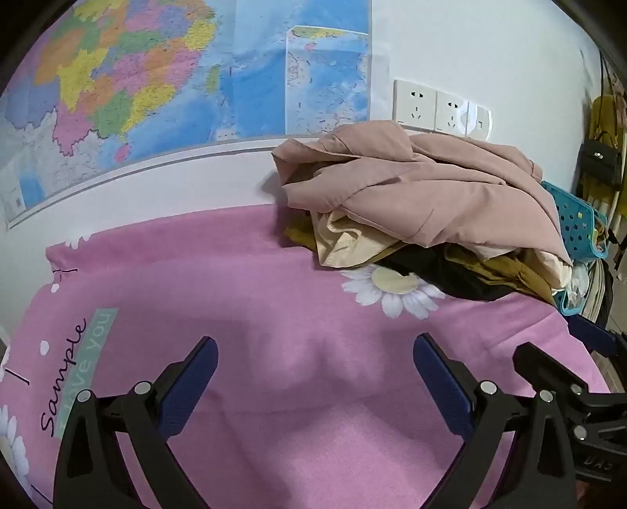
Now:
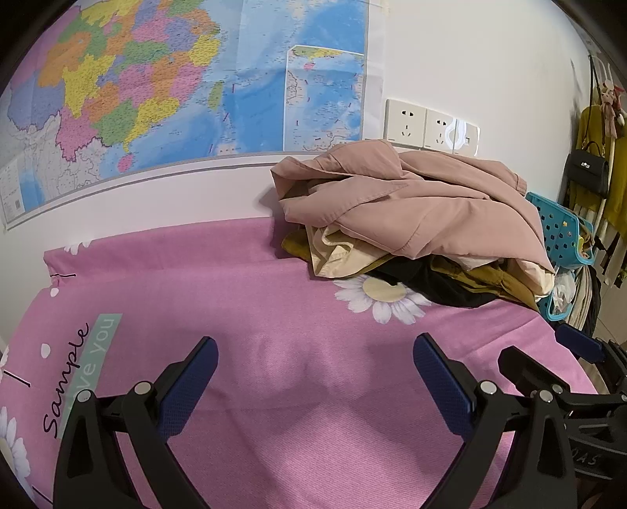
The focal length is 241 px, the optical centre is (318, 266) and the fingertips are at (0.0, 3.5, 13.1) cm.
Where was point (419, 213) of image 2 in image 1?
[432, 198]
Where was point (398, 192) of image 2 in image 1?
[409, 174]
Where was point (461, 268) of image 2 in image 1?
[477, 257]
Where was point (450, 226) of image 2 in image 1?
[465, 213]
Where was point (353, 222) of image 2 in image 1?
[361, 207]
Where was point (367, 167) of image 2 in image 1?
[375, 149]
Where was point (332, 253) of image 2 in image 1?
[338, 241]
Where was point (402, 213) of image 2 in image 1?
[413, 198]
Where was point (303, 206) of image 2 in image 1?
[307, 191]
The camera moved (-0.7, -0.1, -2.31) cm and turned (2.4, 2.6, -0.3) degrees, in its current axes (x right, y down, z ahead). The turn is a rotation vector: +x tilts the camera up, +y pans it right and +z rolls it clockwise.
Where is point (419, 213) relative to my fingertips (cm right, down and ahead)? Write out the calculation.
In image 1: (432, 198)
Lens distortion: too large to triangulate
Estimated depth ≈ 26.0 cm
Right of the camera ≈ 11.9 cm
Down from the camera ≈ -6.1 cm
From the fingertips = (right, down, depth) - fingertips = (11.9, -6.1, 26.0) - (0.0, 3.5, 13.1) = (11.9, -9.6, 12.9) cm
Between the fingers? no
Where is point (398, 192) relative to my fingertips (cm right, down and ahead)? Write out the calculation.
In image 1: (409, 174)
Lens distortion: too large to triangulate
Estimated depth ≈ 28.1 cm
Right of the camera ≈ 10.1 cm
Down from the camera ≈ -9.3 cm
From the fingertips = (right, down, depth) - fingertips = (10.1, -9.3, 28.1) - (0.0, 3.5, 13.1) = (10.1, -12.8, 15.0) cm
Between the fingers? no
